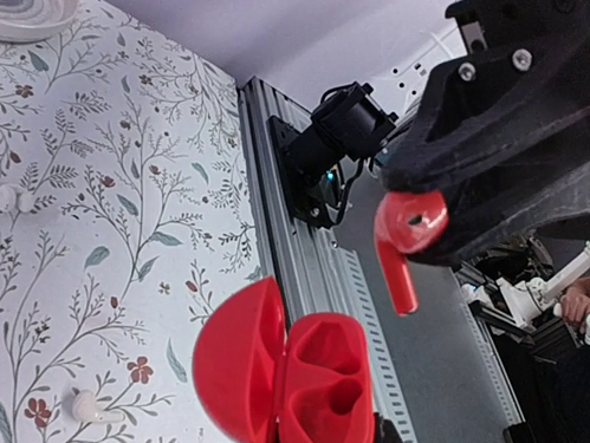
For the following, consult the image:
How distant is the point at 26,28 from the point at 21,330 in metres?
0.28

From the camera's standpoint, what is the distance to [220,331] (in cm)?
8.5

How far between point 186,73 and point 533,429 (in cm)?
90.4

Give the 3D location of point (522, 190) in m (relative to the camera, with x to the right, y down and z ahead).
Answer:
(0.055, -0.008, 0.087)

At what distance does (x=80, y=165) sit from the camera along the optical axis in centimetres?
29.0

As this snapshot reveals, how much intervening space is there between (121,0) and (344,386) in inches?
24.43

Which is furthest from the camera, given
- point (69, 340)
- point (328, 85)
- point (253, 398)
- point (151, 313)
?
point (328, 85)

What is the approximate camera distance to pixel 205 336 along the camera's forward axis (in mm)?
84

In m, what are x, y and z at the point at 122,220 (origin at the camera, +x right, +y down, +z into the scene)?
(-0.132, -0.001, 0.291)

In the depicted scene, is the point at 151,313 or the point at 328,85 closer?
the point at 151,313

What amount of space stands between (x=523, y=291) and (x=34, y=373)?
1.07 metres

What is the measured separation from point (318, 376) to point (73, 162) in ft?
0.92

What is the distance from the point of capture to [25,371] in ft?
0.58

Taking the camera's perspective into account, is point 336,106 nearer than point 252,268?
No

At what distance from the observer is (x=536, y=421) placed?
0.69m

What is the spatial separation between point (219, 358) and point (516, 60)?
11.5 centimetres

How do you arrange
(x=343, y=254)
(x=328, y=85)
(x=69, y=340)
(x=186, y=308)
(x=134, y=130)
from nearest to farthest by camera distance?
(x=69, y=340) < (x=186, y=308) < (x=134, y=130) < (x=343, y=254) < (x=328, y=85)

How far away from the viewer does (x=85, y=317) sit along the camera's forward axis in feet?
0.73

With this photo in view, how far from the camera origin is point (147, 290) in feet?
0.89

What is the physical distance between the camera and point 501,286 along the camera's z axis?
0.96 metres

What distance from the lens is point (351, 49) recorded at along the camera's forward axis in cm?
66.4

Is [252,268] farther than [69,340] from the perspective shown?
Yes

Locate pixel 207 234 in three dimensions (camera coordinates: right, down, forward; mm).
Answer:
(-78, 11, 353)
